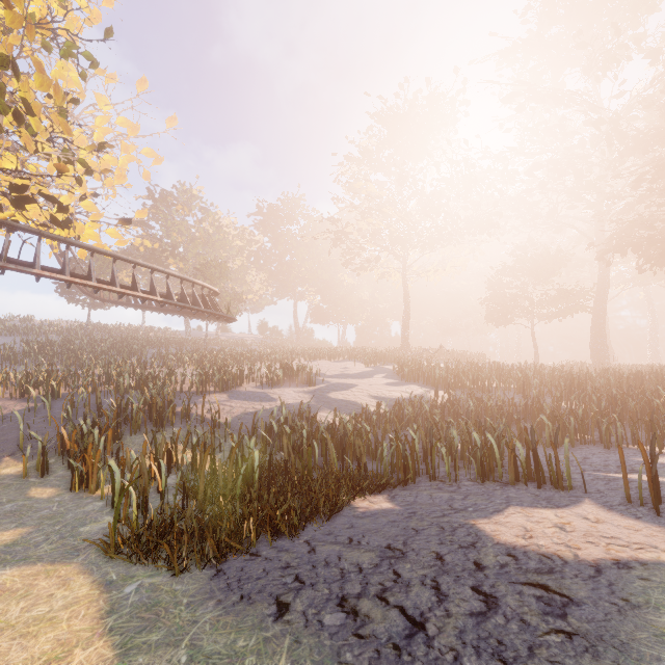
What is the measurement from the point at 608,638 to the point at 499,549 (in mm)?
1545

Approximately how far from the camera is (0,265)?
11.2 m

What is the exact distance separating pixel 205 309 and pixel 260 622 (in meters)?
16.7

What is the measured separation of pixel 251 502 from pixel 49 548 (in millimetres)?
2784

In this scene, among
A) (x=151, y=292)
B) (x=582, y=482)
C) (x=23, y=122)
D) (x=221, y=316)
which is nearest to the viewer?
(x=582, y=482)

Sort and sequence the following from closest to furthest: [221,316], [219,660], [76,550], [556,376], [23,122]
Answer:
[219,660]
[76,550]
[23,122]
[221,316]
[556,376]

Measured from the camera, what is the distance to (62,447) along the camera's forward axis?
29.8ft

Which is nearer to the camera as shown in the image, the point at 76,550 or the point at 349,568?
the point at 349,568

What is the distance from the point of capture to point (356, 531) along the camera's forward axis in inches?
193

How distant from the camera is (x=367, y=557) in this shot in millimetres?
4133

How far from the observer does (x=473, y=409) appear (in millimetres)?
13625

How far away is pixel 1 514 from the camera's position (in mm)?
6016

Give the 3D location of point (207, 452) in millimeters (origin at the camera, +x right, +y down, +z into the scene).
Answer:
(-2234, 2142, 5934)

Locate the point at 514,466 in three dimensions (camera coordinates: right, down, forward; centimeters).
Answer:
(390, 286, 711)

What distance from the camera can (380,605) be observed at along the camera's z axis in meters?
3.22

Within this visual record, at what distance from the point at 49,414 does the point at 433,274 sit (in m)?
36.3

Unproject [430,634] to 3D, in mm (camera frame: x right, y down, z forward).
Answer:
(836, 2569, 2830)

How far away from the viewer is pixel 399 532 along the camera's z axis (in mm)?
4812

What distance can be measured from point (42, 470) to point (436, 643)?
9.33 m

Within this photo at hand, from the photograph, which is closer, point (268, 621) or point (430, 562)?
point (268, 621)

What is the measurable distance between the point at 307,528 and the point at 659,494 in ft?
19.2

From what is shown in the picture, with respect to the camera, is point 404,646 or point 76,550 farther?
point 76,550

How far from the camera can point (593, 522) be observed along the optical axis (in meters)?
4.96
